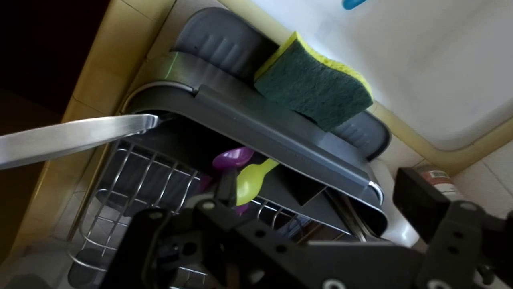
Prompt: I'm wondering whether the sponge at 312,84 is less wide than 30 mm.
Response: no

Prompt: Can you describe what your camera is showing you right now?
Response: I'm looking down at a dark grey holder and a metal wire rack beside a white sink. A green and yellow sponge rests on the holder, and purple and yellow-green plastic utensils are inside it, along with other items. A silver metal handle reaches in from the left, and my black gripper is at the bottom.

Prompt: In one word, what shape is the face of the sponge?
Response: Rectangular

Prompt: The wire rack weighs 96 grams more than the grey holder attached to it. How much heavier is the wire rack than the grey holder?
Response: 96 grams

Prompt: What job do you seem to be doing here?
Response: Handling utensils at a drying rack

